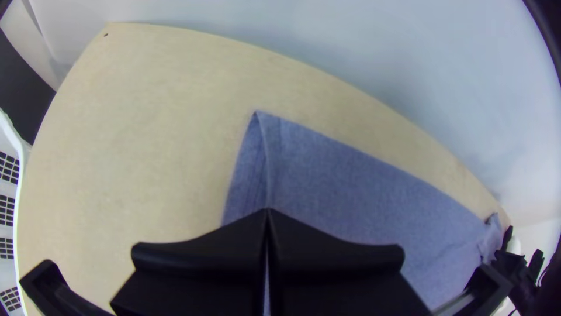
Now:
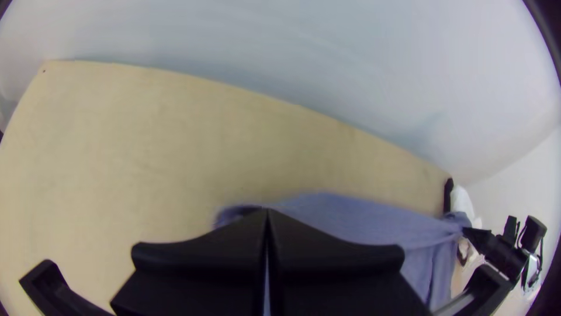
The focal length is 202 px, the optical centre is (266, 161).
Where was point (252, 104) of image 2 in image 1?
[397, 127]
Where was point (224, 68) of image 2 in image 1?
[369, 72]
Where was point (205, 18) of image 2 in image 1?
[369, 6]
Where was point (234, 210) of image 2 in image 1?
hidden
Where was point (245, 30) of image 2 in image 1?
[411, 38]
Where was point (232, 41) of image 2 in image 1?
[391, 45]
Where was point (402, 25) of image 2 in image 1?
out of view
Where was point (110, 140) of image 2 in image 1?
[222, 152]
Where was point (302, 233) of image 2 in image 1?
on the gripper
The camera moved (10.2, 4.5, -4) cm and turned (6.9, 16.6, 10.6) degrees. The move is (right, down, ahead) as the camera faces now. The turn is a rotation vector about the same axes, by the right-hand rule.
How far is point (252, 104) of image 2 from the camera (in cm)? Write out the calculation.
In image 1: (397, 127)
Lens distortion: too large to triangulate
Estimated depth ≈ 27.6 cm
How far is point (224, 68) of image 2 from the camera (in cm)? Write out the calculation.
In image 1: (369, 72)
Lens distortion: too large to triangulate
Estimated depth ≈ 27.2 cm
